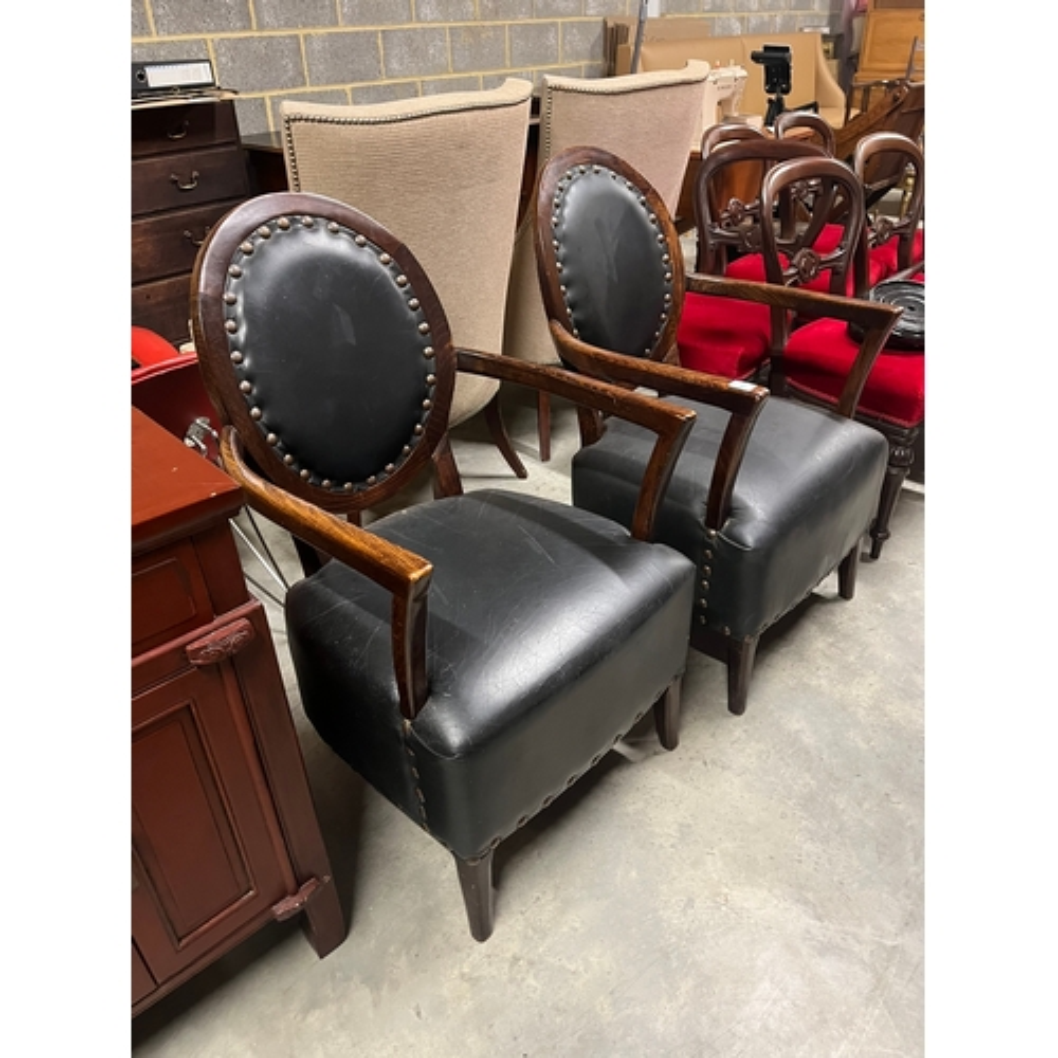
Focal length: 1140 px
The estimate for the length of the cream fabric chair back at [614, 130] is eighty centimetres.
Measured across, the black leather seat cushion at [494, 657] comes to sixty-two centimetres.
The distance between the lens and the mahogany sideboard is one hundred forty-nine centimetres.
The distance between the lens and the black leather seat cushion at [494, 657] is one hundred sixty-five centimetres.
